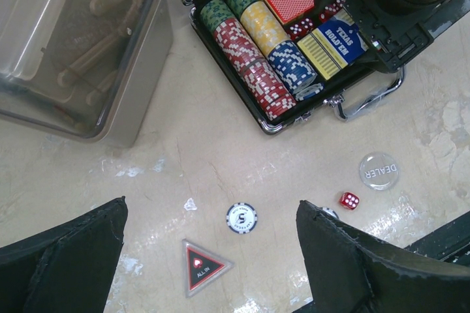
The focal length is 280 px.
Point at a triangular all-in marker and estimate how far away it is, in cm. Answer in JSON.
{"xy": [205, 265], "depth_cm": 35.3}
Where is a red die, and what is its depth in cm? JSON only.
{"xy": [348, 200], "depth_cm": 35.3}
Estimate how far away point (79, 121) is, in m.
0.263
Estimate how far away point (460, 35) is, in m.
0.394
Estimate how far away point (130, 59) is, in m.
0.286
